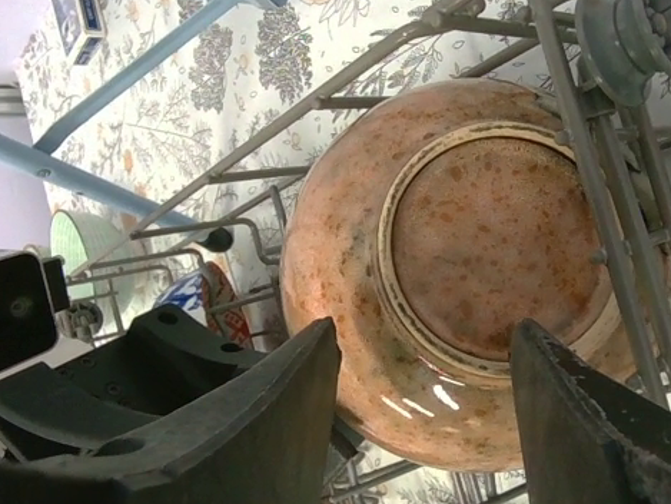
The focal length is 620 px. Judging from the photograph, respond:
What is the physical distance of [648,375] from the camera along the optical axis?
13.5 cm

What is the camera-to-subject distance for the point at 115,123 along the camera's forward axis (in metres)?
0.601

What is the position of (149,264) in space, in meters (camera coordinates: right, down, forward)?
(-0.154, 0.010, 0.549)

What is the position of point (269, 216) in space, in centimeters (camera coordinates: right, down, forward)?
(-4.2, -2.3, 42.1)

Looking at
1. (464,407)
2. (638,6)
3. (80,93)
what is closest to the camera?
(638,6)

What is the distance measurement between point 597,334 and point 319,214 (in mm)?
82

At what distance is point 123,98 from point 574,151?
20.19 inches

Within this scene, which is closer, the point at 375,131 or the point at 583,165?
the point at 583,165

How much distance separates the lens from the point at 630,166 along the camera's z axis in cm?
16.0

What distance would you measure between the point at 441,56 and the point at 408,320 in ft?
0.547

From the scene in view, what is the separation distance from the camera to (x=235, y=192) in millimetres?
446

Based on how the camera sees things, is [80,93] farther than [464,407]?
Yes

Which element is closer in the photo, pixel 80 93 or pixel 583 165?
pixel 583 165

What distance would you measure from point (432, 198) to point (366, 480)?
267 millimetres

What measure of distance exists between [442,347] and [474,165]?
4.7 cm

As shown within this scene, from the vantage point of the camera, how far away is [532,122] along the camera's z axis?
0.521 ft

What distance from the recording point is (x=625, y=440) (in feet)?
0.229

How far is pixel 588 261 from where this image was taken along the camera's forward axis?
148 mm

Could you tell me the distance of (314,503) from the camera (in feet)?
0.388

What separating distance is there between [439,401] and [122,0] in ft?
1.648

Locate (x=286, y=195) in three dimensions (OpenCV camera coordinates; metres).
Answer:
(-0.029, -0.036, 0.400)

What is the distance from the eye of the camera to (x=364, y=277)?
16.4cm

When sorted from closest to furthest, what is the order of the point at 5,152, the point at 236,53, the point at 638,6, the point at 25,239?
the point at 638,6
the point at 5,152
the point at 236,53
the point at 25,239
